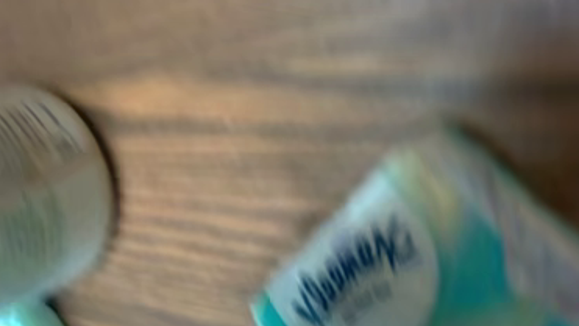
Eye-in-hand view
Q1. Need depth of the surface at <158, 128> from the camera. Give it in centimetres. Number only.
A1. 14.1

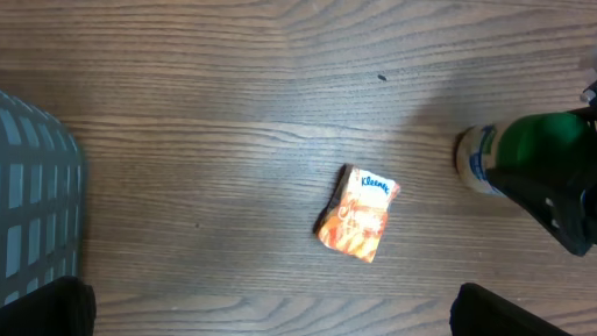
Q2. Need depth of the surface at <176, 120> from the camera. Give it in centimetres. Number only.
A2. 34.0

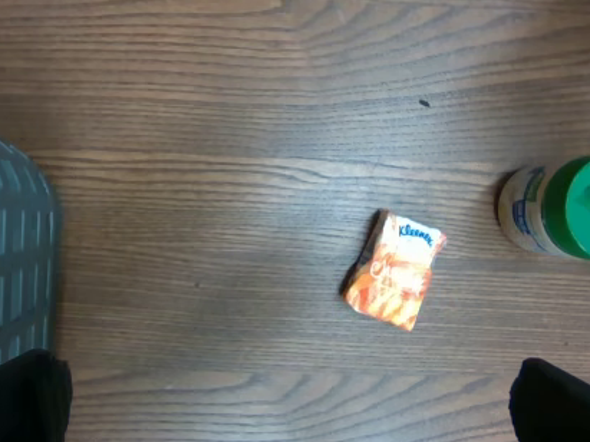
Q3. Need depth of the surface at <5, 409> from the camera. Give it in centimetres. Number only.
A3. 7.8

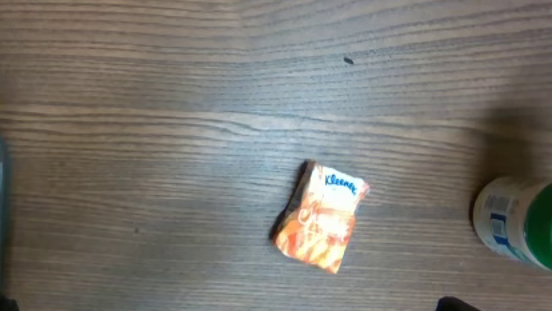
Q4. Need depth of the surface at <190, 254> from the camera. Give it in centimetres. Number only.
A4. 34.4

